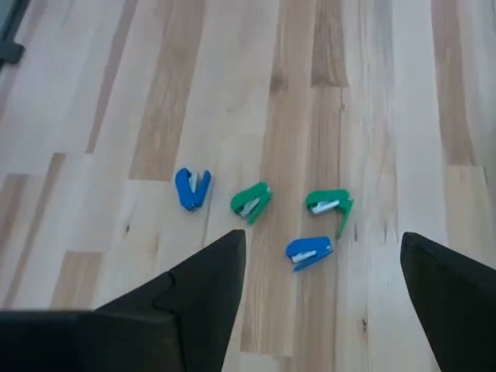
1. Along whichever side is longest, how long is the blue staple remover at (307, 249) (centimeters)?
3.7 centimetres.
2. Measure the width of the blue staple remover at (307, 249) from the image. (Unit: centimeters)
2.2 centimetres.
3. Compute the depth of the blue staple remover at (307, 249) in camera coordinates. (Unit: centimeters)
28.4 centimetres.
